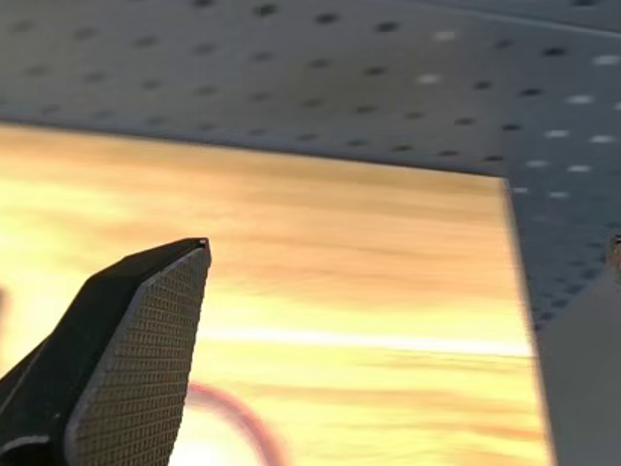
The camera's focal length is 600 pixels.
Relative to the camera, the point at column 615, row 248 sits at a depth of 101 mm.
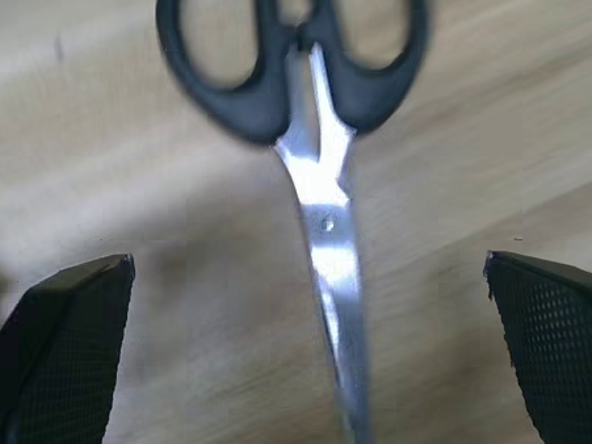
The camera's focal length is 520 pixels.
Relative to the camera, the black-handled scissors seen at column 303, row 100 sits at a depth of 123 mm.
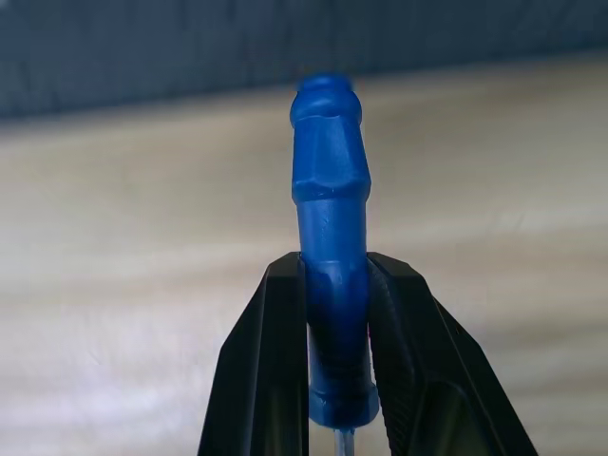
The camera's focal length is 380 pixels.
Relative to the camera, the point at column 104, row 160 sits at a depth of 236 mm.
